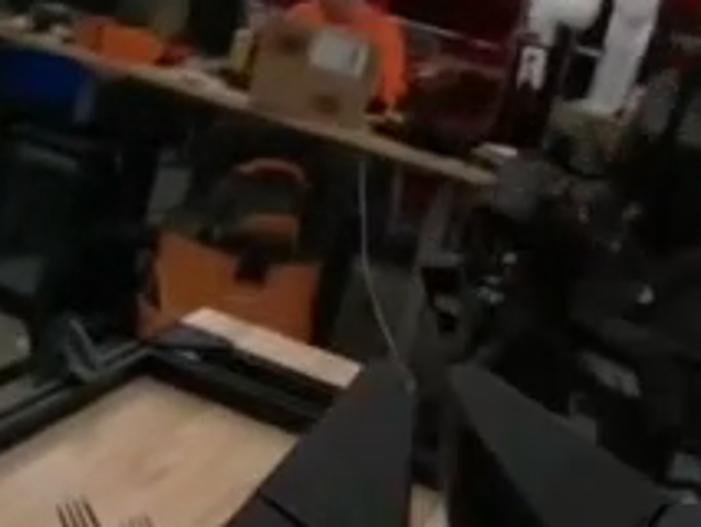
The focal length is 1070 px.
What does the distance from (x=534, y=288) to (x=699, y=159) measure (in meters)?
0.102

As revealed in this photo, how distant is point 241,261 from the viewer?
2.846m

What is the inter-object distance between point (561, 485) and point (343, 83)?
291.3 cm

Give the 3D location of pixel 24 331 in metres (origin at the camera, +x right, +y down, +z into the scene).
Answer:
(-0.930, 0.191, 3.038)

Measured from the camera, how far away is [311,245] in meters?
2.989

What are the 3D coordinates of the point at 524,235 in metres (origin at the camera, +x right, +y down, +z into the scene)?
(0.087, -0.014, 0.533)

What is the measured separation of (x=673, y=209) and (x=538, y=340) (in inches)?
3.81

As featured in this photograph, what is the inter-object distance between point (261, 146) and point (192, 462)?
2.534 m

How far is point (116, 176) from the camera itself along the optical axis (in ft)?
10.465

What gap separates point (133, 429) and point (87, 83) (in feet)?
9.182

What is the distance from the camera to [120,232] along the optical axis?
3.140 metres

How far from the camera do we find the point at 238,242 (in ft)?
9.361

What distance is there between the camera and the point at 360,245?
338.7cm

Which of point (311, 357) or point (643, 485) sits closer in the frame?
point (643, 485)

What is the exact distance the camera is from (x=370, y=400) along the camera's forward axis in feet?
0.311

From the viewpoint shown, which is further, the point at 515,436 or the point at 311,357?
the point at 311,357

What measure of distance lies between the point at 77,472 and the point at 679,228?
1.271ft

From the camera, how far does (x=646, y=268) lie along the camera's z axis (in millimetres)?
548

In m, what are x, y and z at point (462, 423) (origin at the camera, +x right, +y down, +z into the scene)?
(0.010, 0.014, 0.093)

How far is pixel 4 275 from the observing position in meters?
3.138
